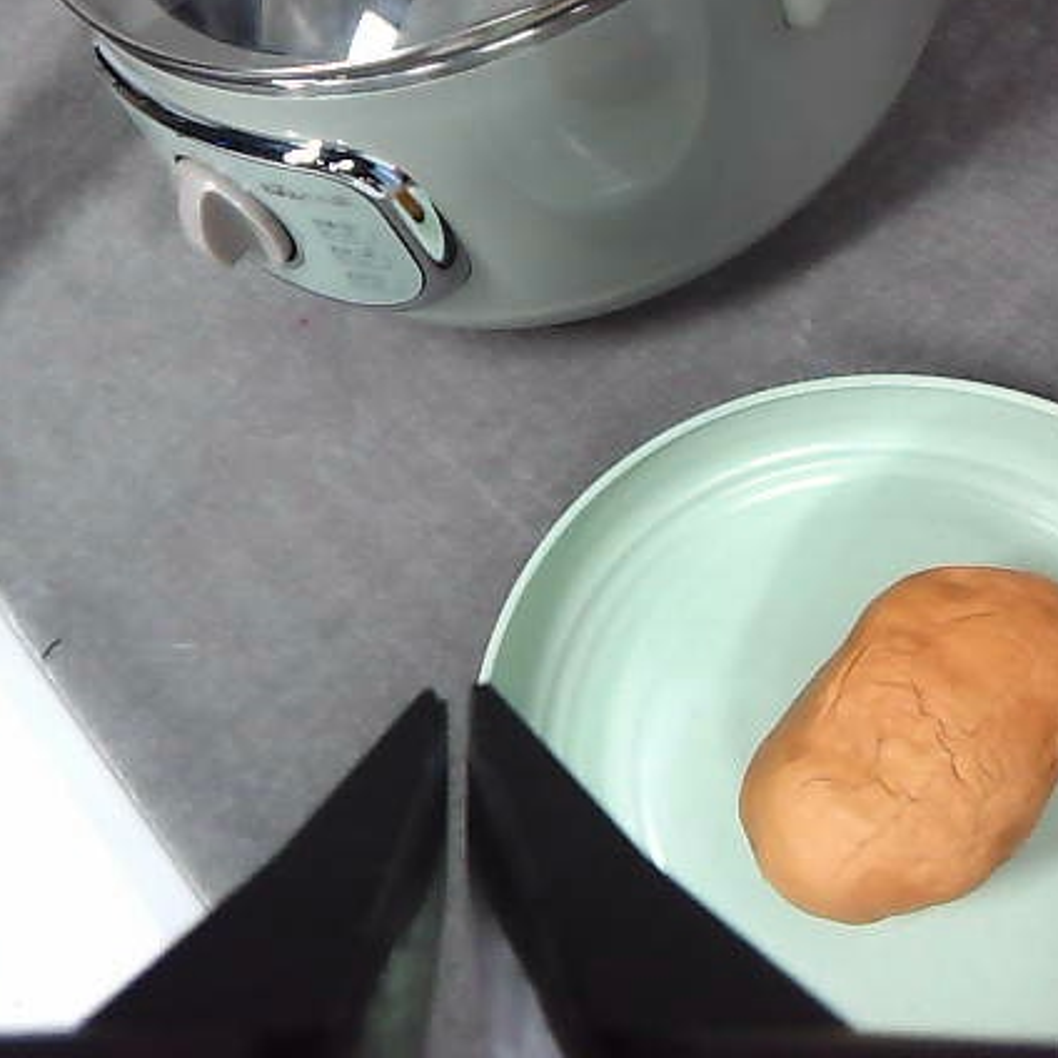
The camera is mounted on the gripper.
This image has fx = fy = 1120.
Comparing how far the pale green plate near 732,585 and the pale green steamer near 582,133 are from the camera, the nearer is the pale green steamer.
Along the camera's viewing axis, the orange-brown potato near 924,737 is 23.3 centimeters out.
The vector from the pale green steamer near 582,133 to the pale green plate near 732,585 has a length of 12.9 centimeters.
